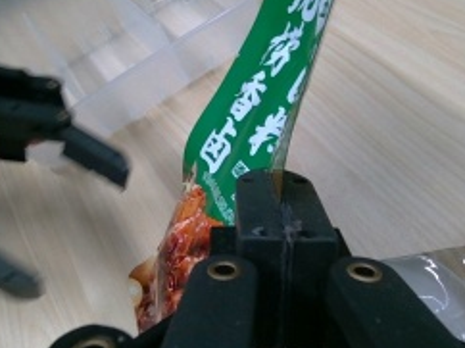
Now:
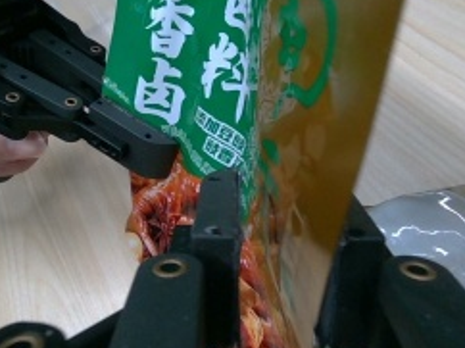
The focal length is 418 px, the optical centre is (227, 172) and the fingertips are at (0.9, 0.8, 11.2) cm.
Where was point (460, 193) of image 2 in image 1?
[437, 259]
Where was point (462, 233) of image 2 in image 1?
[438, 298]
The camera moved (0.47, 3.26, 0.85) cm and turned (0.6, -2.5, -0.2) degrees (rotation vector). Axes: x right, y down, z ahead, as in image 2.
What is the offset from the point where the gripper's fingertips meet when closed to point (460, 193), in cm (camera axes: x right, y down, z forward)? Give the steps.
In image 1: (437, 259)
Lens distortion: small
Corrected for the turn = (437, 259) rotated by (-0.6, 2.5, 0.2) degrees = (461, 266)
Shift in y = 266 - 193 = 73 px
Pixels from centre = 266 - 172 = 94 px
Depth = (focal length × move down - pixels from centre × move ahead) / shift = (418 × 3.26 - 94 × 0.85) / 73 = (1362.68 - 79.9) / 73 = 1282.78 / 73 = 17.6 cm
Right of the camera = (x - centre x) × depth / focal length = (460 - 227) × 17.6 / 418 = 9.8 cm
Down from the camera = (y - centre y) × depth / focal length = (193 - 172) × 17.6 / 418 = 0.9 cm
Offset = (right, down, depth) - fingertips = (9.8, 0.9, 17.6) - (0.9, 0.8, 11.2) = (8.9, 0.1, 6.4) cm
Between the fingers? no
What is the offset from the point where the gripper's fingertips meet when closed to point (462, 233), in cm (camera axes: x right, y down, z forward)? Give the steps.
In image 1: (438, 298)
Lens distortion: small
Corrected for the turn = (438, 298) rotated by (-0.6, 2.5, 0.2) degrees = (462, 307)
Shift in y = 307 - 233 = 74 px
Pixels from centre = 307 - 172 = 135 px
Depth = (focal length × move down - pixels from centre × move ahead) / shift = (418 × 3.26 - 135 × 0.85) / 74 = (1362.68 - 114.75) / 74 = 1247.93 / 74 = 16.9 cm
Right of the camera = (x - centre x) × depth / focal length = (462 - 227) × 16.9 / 418 = 9.5 cm
Down from the camera = (y - centre y) × depth / focal length = (233 - 172) × 16.9 / 418 = 2.5 cm
Offset = (right, down, depth) - fingertips = (9.5, 2.5, 16.9) - (0.9, 0.8, 11.2) = (8.6, 1.7, 5.7) cm
Between the fingers? no
